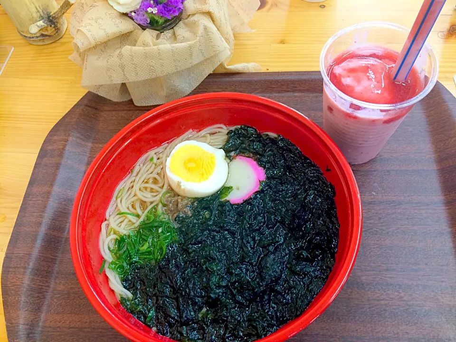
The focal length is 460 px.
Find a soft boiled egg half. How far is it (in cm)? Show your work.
Location: (196, 169)
Edge pixels: (166, 166), (227, 172)
Size in pixels = sqrt((227 - 166)^2 + (172 - 166)^2) = 61 px
True size ≈ 4.8 cm
Distance = focal length * true size / size in pixels = 460 * 4.8 / 61 = 36.2 cm
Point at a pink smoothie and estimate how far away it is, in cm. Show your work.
Location: (370, 90)
Edge pixels: (349, 162), (379, 47)
Size in pixels = sqrt((379 - 349)^2 + (162 - 47)^2) = 119 px
True size ≈ 8.1 cm
Distance = focal length * true size / size in pixels = 460 * 8.1 / 119 = 31.3 cm
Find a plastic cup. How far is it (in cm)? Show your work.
Location: (365, 116)
Edge pixels: (348, 161), (388, 23)
Size in pixels = sqrt((388 - 348)^2 + (161 - 23)^2) = 144 px
True size ≈ 10.0 cm
Distance = focal length * true size / size in pixels = 460 * 10.0 / 144 = 31.9 cm
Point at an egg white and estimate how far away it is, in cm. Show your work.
Location: (205, 184)
Edge pixels: (169, 185), (227, 163)
Size in pixels = sqrt((227 - 169)^2 + (185 - 163)^2) = 62 px
True size ≈ 4.7 cm
Distance = focal length * true size / size in pixels = 460 * 4.7 / 62 = 34.9 cm
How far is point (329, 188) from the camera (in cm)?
33.1
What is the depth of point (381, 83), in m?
0.305
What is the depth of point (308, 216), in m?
0.329
